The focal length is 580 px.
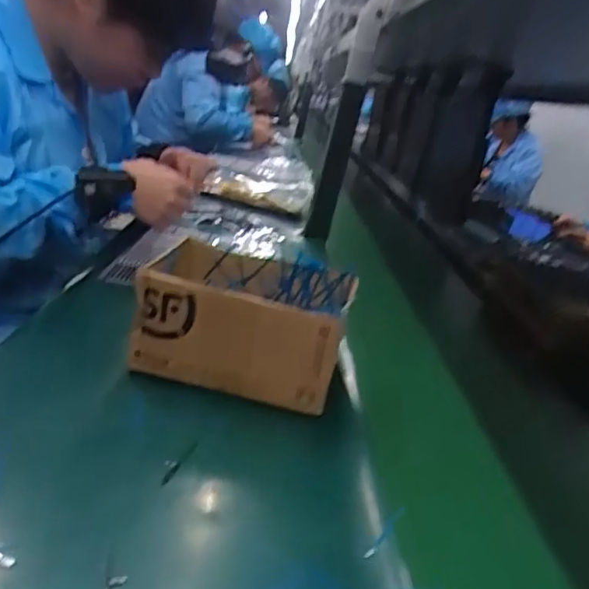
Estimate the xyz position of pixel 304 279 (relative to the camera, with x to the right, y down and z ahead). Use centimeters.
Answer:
(1.1, -1.7, 66.1)

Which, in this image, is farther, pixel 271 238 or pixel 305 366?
pixel 271 238

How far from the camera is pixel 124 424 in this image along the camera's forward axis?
53.1cm

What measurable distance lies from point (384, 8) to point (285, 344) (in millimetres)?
804

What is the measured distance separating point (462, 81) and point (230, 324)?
176.5 centimetres

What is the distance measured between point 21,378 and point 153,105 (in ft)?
7.58

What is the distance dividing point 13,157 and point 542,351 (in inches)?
33.29

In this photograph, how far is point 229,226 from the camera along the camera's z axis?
3.839 feet

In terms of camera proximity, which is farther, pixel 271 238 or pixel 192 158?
pixel 271 238

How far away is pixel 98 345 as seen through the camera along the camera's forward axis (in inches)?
23.83

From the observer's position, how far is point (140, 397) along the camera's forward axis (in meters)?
0.55

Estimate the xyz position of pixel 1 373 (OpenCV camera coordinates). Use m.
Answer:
(-0.282, 0.076, 0.561)

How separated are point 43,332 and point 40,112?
33.0cm

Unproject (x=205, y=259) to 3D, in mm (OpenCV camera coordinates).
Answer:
(-102, -40, 665)

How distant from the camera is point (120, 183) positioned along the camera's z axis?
0.74 m

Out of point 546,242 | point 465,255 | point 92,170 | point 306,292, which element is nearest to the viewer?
point 306,292

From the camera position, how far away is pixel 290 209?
137.7 cm

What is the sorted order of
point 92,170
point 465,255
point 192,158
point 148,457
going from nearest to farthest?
1. point 148,457
2. point 92,170
3. point 192,158
4. point 465,255

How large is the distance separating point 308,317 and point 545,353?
2.008 feet

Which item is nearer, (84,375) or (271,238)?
(84,375)

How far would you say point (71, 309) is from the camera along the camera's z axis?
0.69 metres

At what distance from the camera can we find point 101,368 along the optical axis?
22.81 inches

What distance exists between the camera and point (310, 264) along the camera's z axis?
65.2 cm
